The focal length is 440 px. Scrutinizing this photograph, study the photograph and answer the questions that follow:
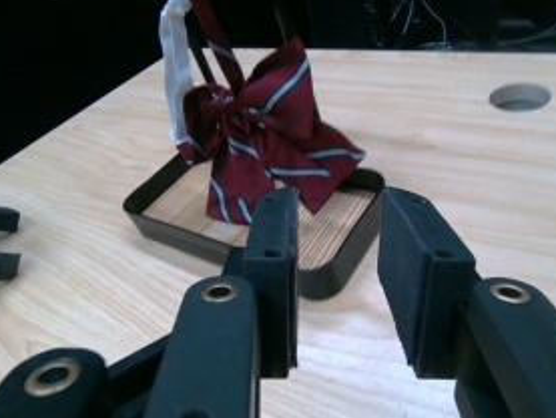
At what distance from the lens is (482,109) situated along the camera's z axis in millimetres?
372

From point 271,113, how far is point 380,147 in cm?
13.8

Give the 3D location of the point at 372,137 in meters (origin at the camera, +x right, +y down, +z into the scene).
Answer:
(0.085, -0.064, 0.387)

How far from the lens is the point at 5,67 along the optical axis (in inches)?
36.60

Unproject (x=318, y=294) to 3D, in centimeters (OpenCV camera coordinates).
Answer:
(2.5, 5.2, 26.5)

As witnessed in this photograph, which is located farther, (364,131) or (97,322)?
(364,131)

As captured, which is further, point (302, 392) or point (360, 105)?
point (360, 105)

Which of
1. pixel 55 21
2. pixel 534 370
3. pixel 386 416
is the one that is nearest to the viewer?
pixel 534 370

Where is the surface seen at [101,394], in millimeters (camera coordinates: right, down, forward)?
(-23, 24, 58)

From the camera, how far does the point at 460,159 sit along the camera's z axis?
0.332 metres

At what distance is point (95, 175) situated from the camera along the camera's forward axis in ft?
1.569

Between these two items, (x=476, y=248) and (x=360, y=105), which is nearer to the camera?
(x=476, y=248)

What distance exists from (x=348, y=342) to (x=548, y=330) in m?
0.194

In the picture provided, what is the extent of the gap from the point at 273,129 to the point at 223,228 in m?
0.096

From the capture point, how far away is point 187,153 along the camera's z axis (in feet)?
1.100

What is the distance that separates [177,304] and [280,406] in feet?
0.359

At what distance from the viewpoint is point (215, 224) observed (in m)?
0.341

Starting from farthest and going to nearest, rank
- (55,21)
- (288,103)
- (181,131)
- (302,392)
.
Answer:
(55,21) > (181,131) > (288,103) > (302,392)

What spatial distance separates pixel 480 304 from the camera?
6.6 centimetres

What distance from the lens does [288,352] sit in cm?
7.9

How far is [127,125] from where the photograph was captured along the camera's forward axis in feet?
1.818

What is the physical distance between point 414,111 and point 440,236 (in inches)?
13.64

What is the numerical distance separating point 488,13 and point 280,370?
1.677 metres
